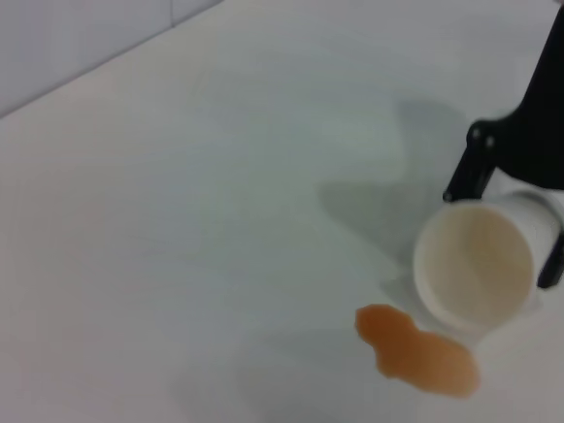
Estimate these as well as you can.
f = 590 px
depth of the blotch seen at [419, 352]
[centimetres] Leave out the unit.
33.2
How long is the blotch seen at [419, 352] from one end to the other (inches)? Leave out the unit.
2.9
